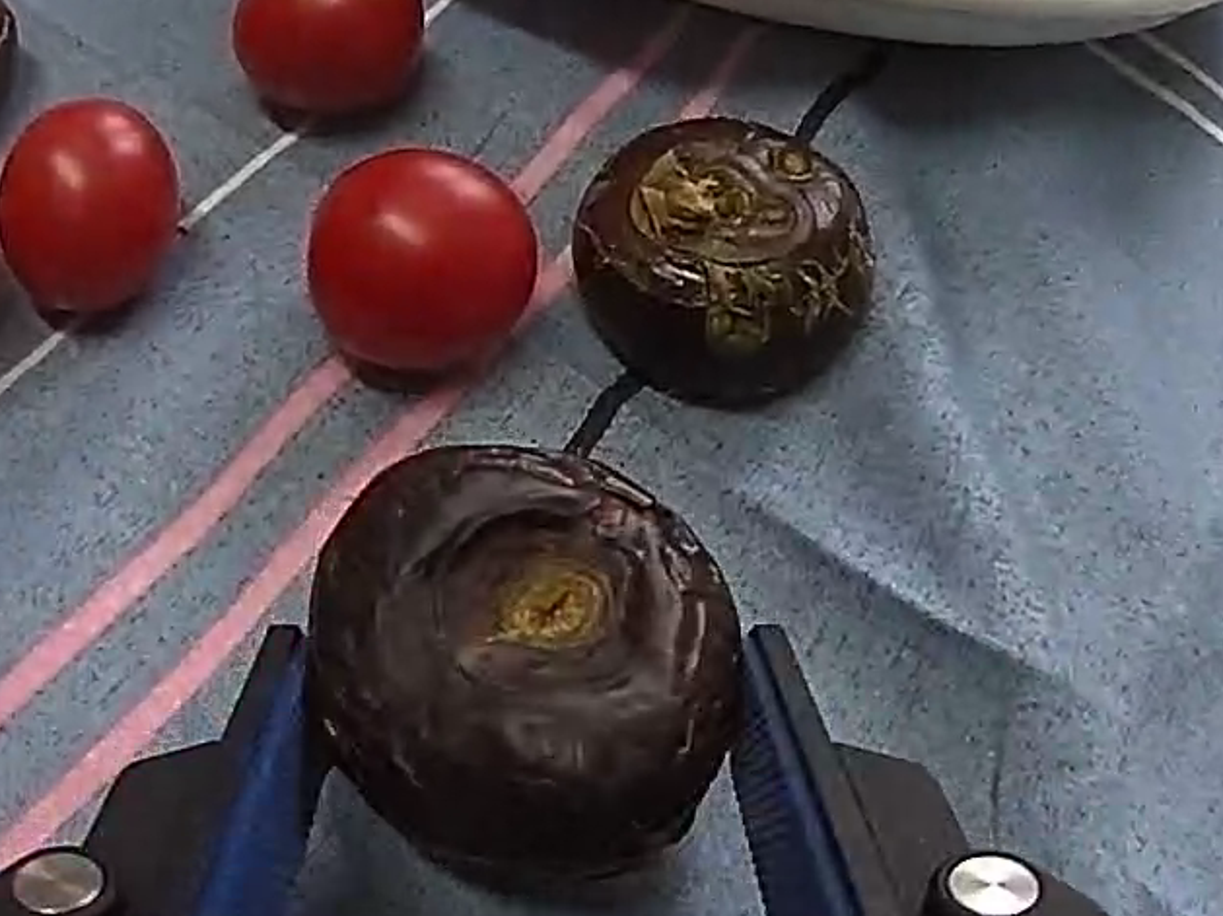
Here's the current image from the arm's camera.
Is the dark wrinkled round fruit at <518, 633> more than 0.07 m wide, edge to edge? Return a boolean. False
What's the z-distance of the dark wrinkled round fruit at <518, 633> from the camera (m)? 0.111
